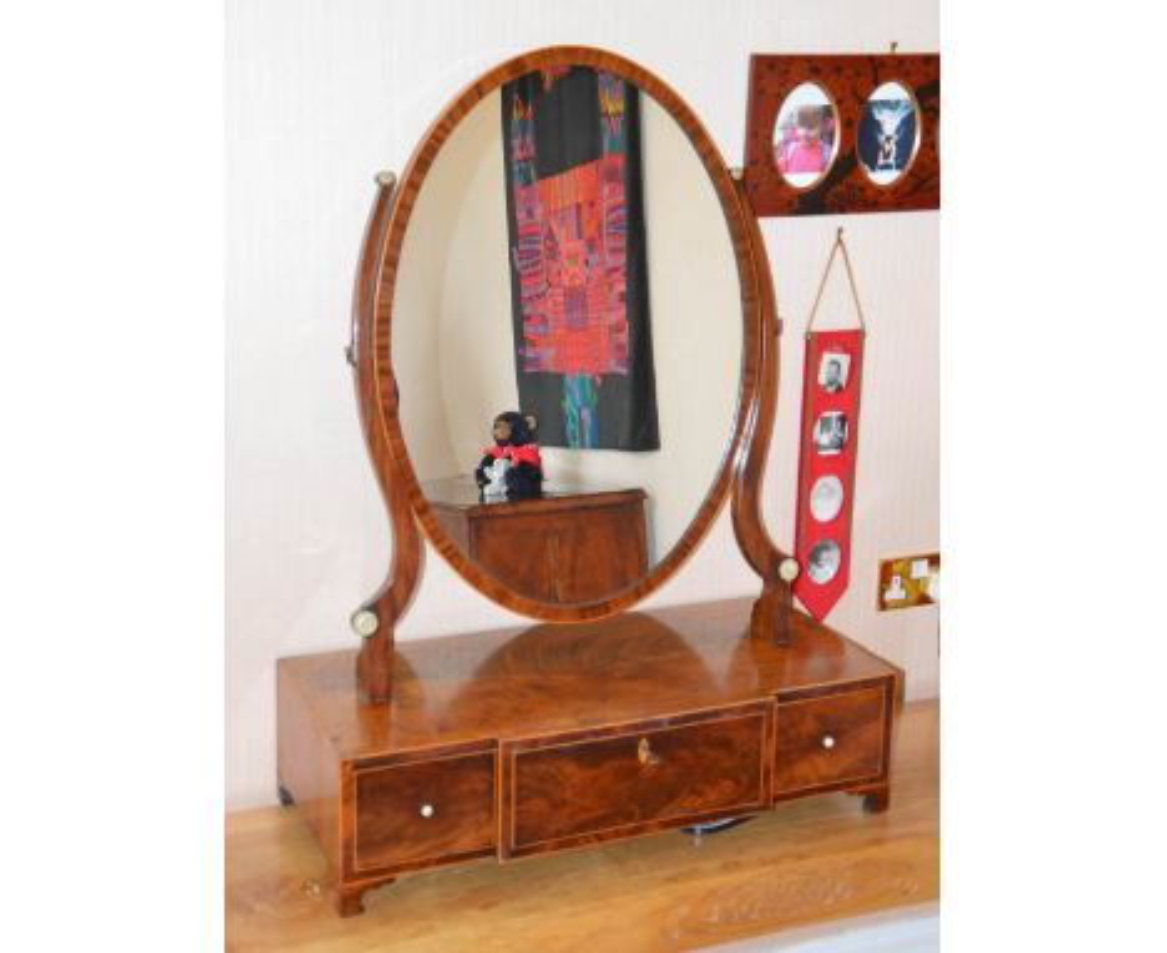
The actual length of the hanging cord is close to 0.3 feet.
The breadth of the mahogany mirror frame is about 1.0 feet.
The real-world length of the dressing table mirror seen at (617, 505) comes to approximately 1.9 feet.
